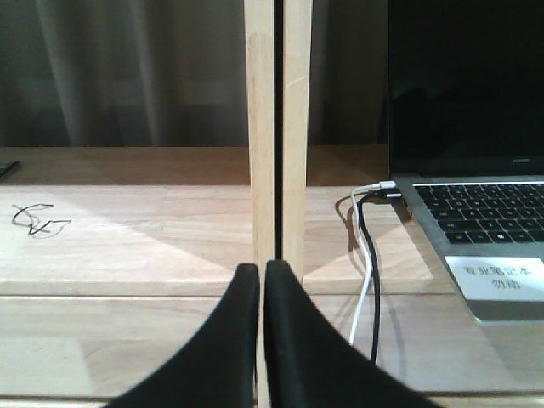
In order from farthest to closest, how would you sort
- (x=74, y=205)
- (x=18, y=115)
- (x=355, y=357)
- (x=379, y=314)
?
(x=18, y=115), (x=74, y=205), (x=379, y=314), (x=355, y=357)

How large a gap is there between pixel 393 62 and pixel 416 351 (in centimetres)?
31.4

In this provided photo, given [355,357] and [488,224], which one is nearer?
[355,357]

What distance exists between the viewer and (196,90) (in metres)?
0.68

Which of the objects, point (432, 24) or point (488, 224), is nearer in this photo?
point (488, 224)

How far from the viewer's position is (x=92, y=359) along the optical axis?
408 millimetres

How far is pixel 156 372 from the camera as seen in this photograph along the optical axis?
0.07m

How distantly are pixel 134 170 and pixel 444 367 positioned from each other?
1.380 ft

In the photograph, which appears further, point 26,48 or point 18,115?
point 18,115

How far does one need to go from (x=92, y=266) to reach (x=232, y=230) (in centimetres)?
13.3

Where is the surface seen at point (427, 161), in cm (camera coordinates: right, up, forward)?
(19.6, 3.1, 50.2)

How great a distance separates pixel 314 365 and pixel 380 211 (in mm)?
405

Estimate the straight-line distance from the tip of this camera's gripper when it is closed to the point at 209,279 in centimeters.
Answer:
25.0

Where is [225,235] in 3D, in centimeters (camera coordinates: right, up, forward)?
(-3.7, -4.9, 41.8)

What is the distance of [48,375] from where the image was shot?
42.1 cm

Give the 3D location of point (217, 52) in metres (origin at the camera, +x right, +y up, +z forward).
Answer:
(-0.071, 0.210, 0.654)

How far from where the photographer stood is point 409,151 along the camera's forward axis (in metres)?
0.50

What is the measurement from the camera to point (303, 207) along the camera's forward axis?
33.1 centimetres

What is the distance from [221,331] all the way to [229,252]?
1.030 feet

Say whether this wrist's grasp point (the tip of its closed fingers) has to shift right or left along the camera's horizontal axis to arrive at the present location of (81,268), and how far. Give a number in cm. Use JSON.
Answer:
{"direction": "left", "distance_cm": 16.2}

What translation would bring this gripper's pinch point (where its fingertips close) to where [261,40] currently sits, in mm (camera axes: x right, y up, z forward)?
(-1, 124, 149)

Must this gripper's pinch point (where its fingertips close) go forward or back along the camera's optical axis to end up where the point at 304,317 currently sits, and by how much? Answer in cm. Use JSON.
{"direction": "back", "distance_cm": 3.4}

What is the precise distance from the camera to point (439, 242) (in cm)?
38.3

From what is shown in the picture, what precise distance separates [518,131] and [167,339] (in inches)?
17.93

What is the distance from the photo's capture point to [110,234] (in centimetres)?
42.4

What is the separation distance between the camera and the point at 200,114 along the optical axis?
69.7cm

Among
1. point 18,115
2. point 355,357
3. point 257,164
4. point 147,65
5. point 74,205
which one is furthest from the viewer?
point 18,115
